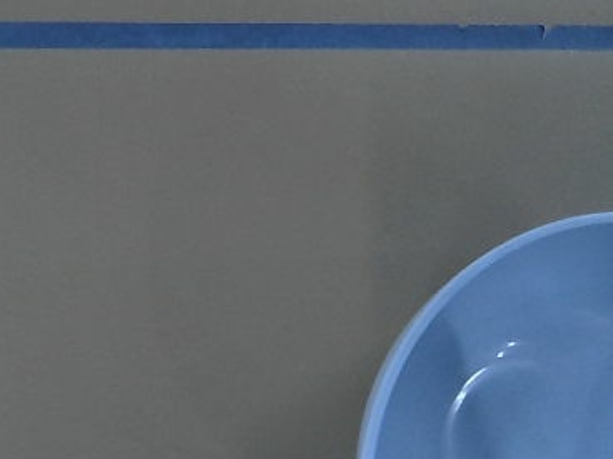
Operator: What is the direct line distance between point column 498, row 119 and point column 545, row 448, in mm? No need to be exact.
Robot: The distance is about 119 mm.
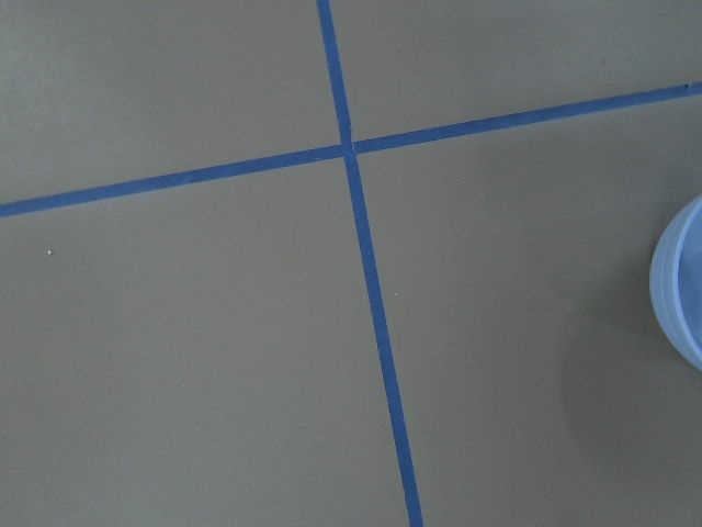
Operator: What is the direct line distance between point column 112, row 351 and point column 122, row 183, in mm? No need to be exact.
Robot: The distance is about 126 mm.
